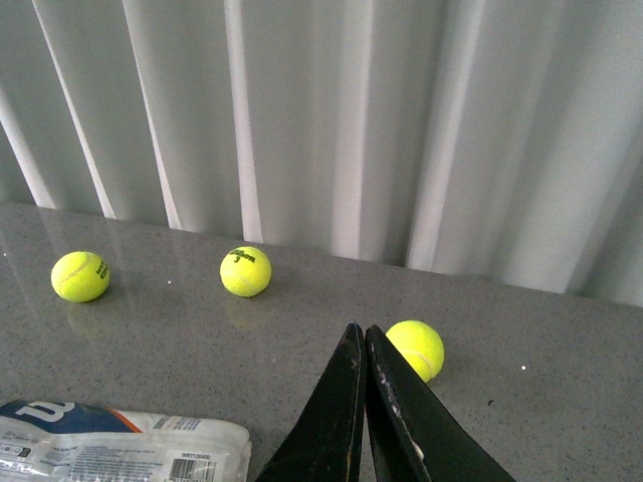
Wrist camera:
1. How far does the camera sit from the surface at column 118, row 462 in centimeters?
About 29.3 cm.
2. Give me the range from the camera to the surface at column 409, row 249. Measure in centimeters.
That's 64.2 cm.
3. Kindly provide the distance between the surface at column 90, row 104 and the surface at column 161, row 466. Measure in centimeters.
That's roughly 55.2 cm.
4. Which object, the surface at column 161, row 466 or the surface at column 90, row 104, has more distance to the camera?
The farther one is the surface at column 90, row 104.
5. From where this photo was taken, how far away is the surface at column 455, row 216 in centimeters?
It's about 57.9 cm away.
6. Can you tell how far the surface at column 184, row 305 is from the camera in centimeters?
Close to 54.8 cm.
